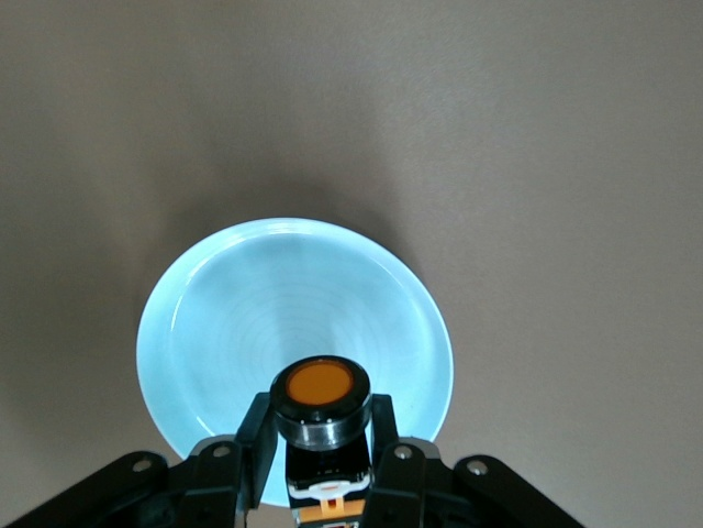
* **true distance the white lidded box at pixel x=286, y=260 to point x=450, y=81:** Not in the image
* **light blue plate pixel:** x=253, y=319
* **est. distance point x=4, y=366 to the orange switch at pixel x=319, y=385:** 9.7 inches
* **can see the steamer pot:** No
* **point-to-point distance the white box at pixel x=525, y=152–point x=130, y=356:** Not visible
